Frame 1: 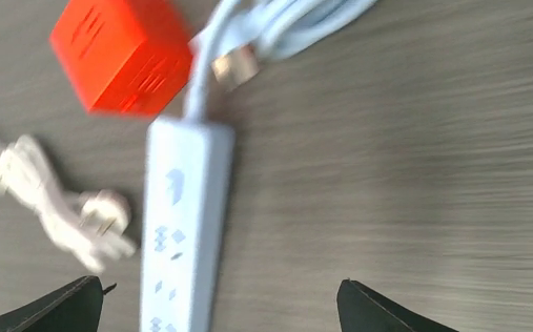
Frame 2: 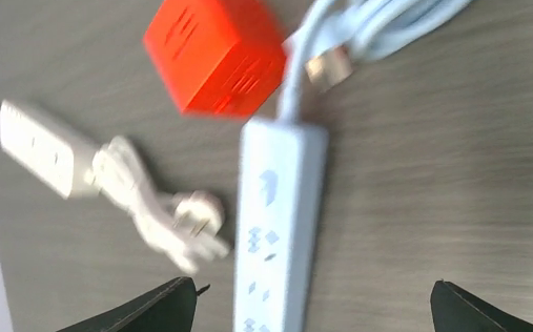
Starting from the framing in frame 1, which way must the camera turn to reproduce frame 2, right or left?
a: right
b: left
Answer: b
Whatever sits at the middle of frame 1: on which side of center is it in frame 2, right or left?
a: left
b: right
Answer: b
